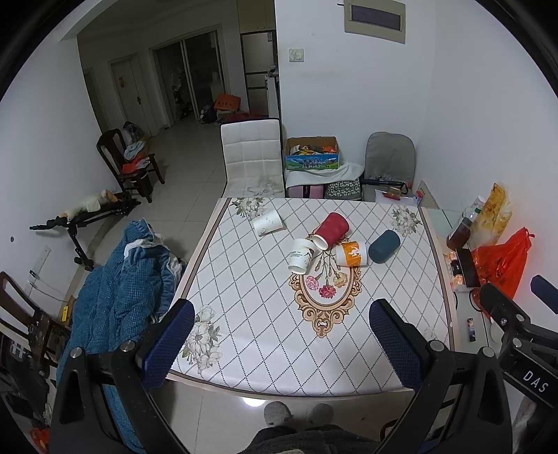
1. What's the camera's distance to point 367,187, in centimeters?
Depth: 139.7 cm.
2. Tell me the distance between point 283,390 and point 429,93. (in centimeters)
167.2 cm
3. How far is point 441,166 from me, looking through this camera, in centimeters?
I'd say 96.4 cm.
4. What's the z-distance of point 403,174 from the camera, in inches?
Close to 52.7 in.
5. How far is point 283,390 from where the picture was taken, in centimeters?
It's roughly 42.7 cm from the lens.
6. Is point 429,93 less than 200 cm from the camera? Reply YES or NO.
YES
